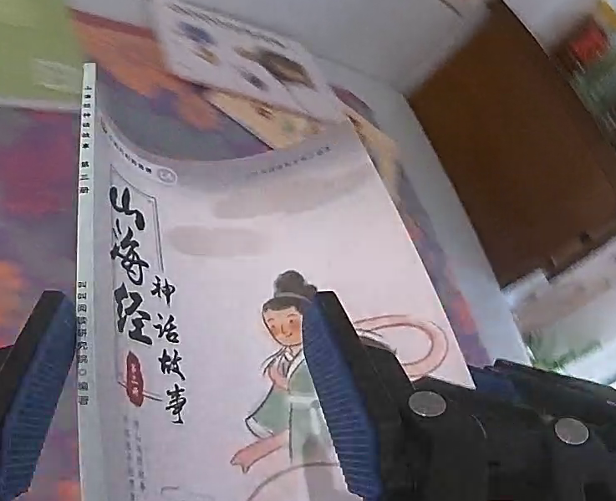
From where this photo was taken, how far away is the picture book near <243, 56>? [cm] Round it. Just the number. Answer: 52
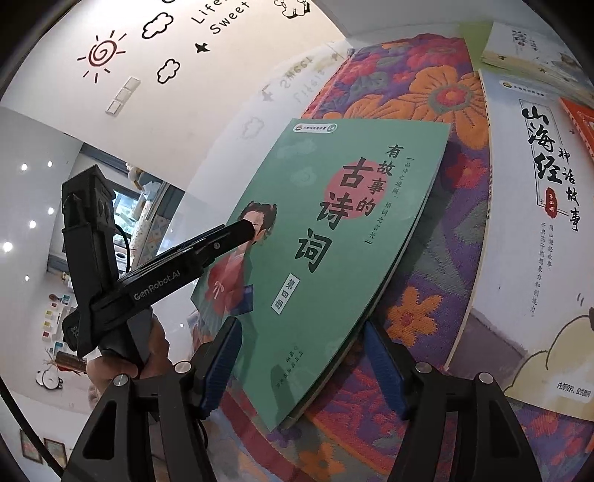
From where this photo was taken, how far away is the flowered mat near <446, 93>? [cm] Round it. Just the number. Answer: 12
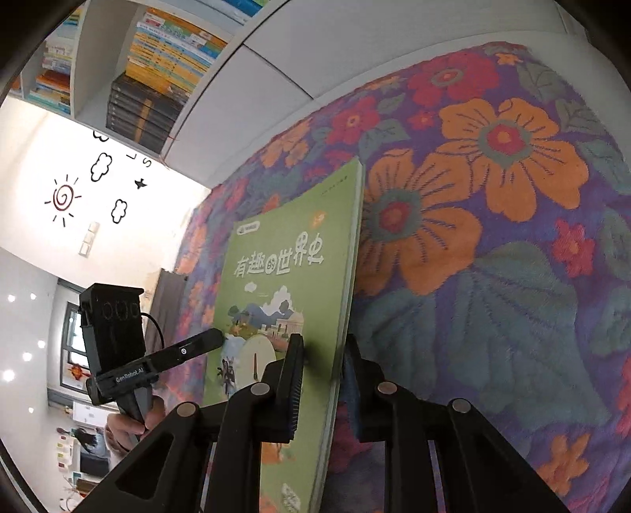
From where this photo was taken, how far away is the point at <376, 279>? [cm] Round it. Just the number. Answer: 13
